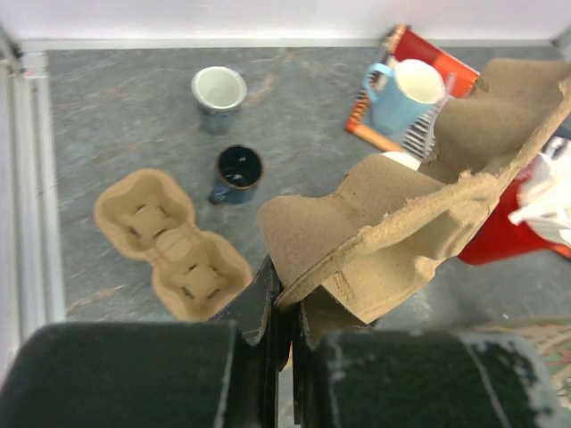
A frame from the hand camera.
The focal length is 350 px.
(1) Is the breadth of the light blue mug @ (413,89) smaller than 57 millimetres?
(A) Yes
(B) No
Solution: (B) No
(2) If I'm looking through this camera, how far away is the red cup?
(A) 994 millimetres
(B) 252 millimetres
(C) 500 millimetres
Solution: (C) 500 millimetres
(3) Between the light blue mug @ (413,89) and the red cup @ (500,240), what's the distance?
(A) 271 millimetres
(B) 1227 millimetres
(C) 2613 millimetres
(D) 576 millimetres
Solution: (A) 271 millimetres
